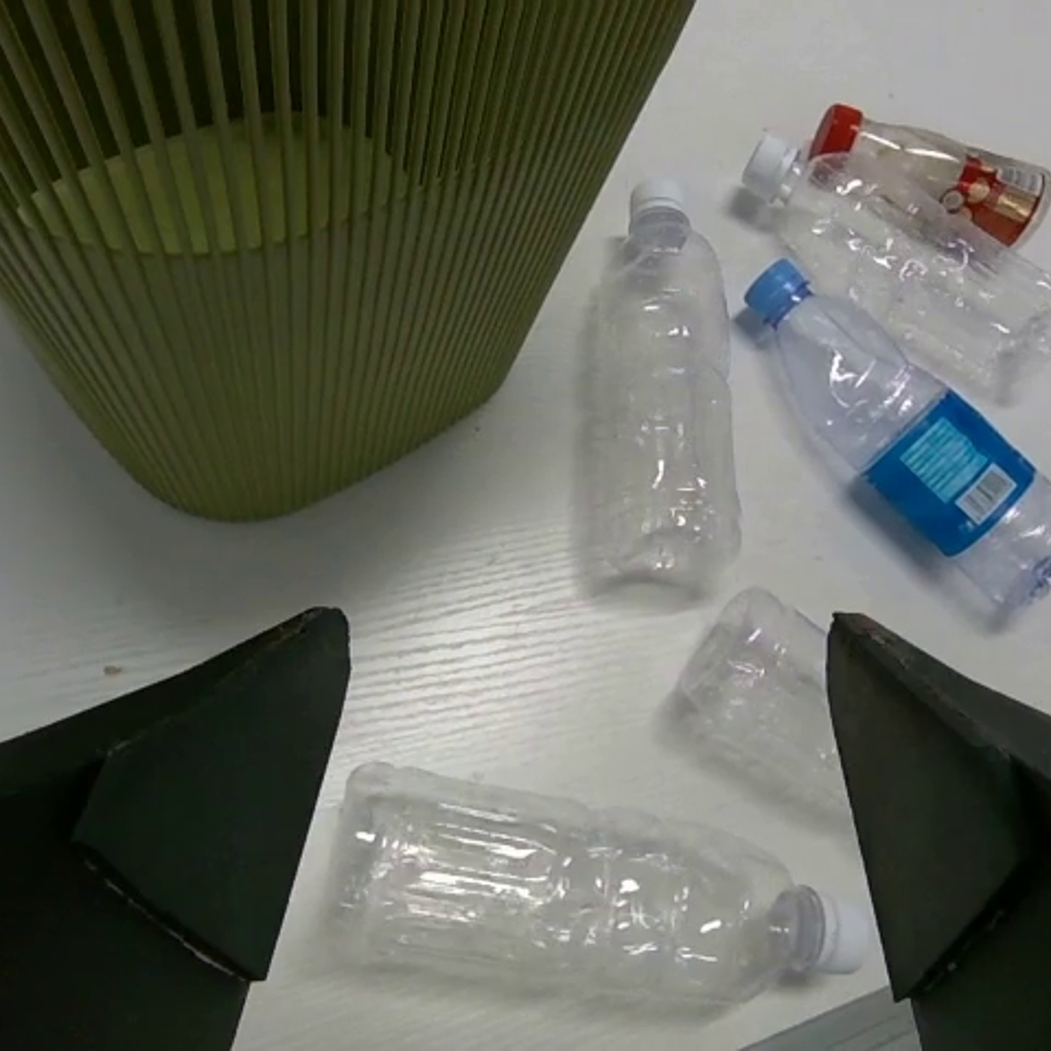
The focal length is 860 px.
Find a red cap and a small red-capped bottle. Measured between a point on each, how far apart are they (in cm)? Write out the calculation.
Red cap: pixel (841, 121), depth ≈ 51.8 cm
Small red-capped bottle: pixel (997, 191), depth ≈ 52.3 cm
Gap in the image plane ≈ 10.5 cm
Depth gap = 52.3 − 51.8 = 0.5 cm
Distance = √(gap in the image plane² + depth gap²) = √(10.5² + 0.5²) = 10.5 cm
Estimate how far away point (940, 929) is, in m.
0.096
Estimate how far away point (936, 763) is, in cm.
9.7
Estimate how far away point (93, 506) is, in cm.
34.7
